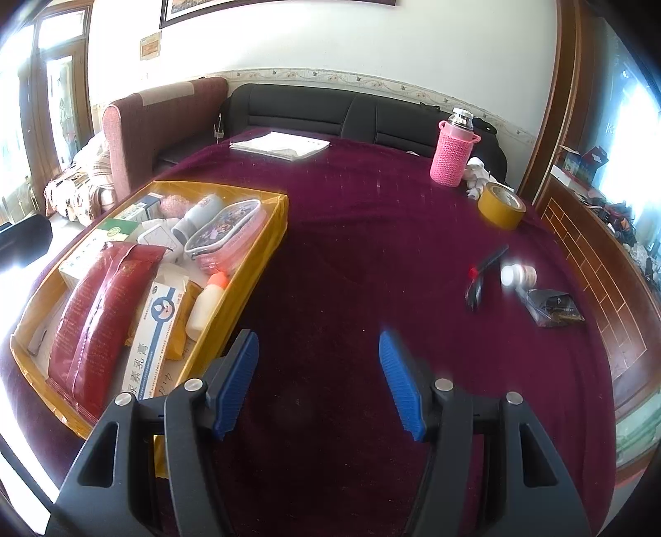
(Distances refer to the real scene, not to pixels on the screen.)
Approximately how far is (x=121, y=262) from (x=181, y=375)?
0.369 ft

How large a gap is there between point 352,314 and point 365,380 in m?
0.066

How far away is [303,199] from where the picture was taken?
1.233 feet

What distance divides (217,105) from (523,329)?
190.4 centimetres

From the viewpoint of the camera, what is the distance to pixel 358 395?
6.89 inches

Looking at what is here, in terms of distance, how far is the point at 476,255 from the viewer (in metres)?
0.324

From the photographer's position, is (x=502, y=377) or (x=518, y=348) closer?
(x=502, y=377)

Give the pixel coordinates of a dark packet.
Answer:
(556, 308)

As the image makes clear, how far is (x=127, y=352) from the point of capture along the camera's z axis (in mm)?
149

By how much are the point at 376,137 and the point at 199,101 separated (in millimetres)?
1116

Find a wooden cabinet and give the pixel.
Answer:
(599,256)

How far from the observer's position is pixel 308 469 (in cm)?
13.2

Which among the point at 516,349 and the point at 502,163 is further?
the point at 502,163

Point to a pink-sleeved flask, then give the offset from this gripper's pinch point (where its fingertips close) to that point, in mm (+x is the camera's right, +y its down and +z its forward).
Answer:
[452,151], offset (282, -290, 311)

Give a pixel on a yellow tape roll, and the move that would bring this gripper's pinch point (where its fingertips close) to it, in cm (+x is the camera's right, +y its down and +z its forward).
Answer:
(501, 205), offset (35.3, -16.5, 25.9)

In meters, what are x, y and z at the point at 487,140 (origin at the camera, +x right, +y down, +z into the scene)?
(1.011, -0.784, 1.125)

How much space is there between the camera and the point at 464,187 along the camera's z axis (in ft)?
1.642

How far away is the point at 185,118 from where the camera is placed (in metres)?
1.162

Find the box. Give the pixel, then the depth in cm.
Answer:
(248, 264), 21.6 cm

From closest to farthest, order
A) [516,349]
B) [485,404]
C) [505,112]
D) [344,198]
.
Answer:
[485,404], [516,349], [344,198], [505,112]

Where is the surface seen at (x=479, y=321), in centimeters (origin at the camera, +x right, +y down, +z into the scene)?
(17.7, 5.4, 23.6)

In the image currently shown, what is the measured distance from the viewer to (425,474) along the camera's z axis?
43mm

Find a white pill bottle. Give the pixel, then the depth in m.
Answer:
(519, 276), 0.264 m
